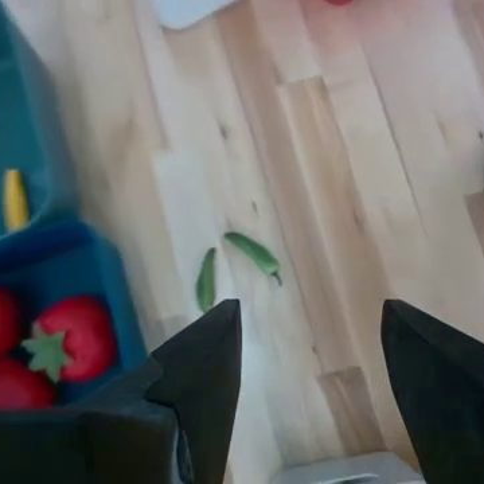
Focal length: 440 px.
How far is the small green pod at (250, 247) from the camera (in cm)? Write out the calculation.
Actual span ≈ 5.5 cm
Edge pixels: (232, 232), (279, 272)
Apparent span = √((279 − 232)² + (272 − 232)²) = 62 px
Distance = focal length × actual span / apparent span = 440 × 5.5 / 62 = 39.0 cm
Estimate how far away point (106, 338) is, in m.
0.34
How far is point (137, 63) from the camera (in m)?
0.41
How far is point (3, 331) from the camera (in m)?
0.34
